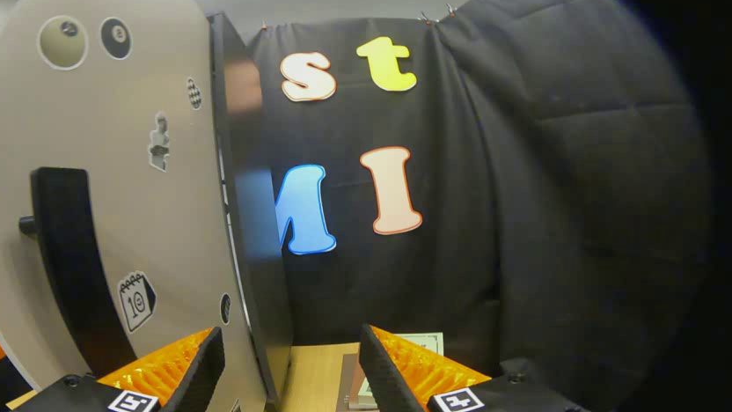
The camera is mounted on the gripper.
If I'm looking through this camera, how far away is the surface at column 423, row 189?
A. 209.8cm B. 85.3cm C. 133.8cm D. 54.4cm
B
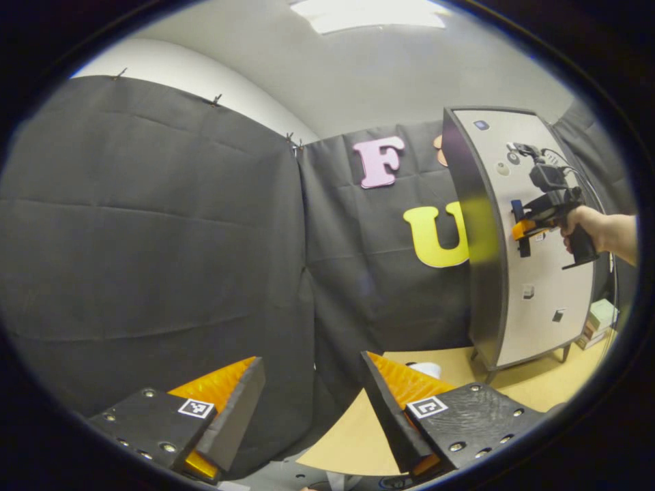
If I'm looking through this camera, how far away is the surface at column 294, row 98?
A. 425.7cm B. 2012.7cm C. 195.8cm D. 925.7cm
C
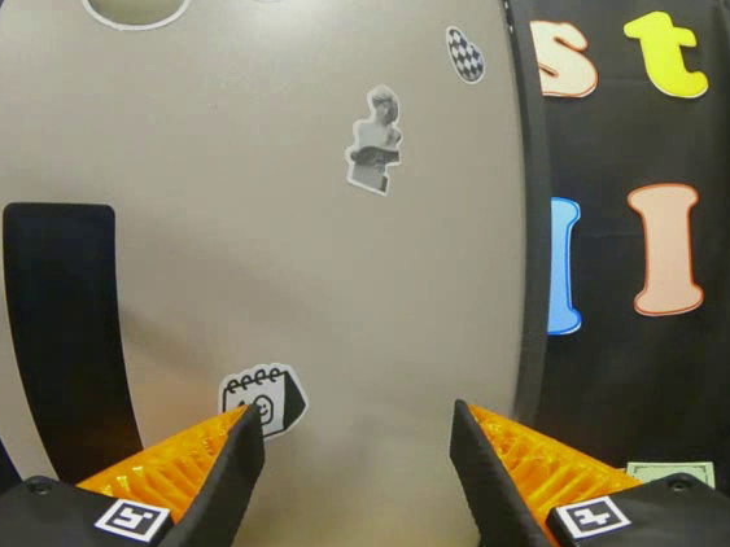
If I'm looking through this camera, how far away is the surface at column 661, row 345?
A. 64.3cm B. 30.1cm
A
